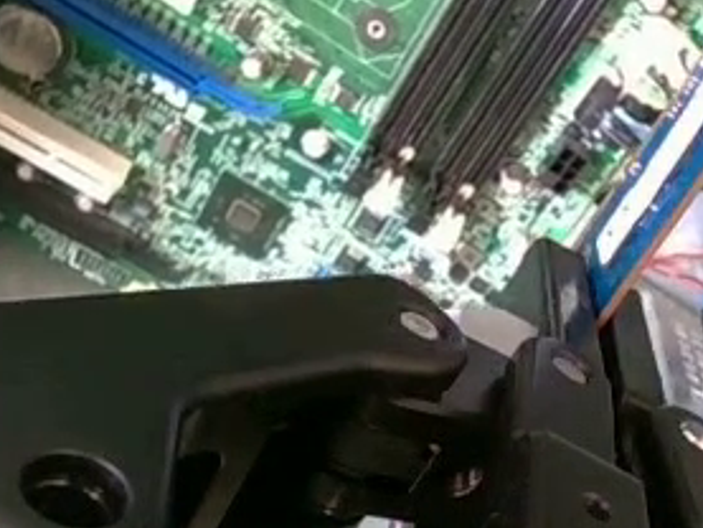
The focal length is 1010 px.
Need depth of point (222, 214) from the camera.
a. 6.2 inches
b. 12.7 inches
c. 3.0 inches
b
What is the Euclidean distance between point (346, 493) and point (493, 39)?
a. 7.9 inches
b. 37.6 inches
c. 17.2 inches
a
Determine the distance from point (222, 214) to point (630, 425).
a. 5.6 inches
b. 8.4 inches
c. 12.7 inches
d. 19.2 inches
b
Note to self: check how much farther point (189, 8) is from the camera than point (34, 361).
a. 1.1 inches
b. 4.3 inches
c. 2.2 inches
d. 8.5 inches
d
